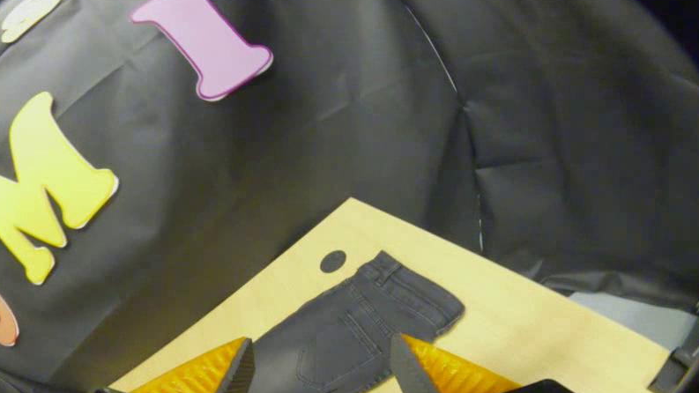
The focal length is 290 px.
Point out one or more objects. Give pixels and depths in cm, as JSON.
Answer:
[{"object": "table", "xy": [332, 261], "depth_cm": 49.7}, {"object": "waist", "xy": [413, 285], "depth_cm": 35.9}]

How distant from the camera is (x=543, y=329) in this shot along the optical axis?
0.739ft

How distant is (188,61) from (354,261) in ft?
1.627

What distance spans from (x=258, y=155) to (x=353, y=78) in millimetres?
281

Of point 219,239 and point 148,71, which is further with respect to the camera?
point 219,239

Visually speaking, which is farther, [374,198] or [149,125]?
[374,198]

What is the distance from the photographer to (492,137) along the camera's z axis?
29.09 inches

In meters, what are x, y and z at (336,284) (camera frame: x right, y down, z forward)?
(-0.020, 0.162, 0.444)

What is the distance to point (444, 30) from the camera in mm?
580

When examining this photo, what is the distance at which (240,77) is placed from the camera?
0.443m

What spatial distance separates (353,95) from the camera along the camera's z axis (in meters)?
0.588

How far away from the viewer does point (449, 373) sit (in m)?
0.089

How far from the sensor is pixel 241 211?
0.510m

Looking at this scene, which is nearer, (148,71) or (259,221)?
(148,71)

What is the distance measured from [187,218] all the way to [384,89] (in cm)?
52.3

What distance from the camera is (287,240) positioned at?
0.584 meters

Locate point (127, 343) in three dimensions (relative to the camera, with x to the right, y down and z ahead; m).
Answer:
(-0.503, 0.369, 0.413)

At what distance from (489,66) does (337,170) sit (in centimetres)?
51.0
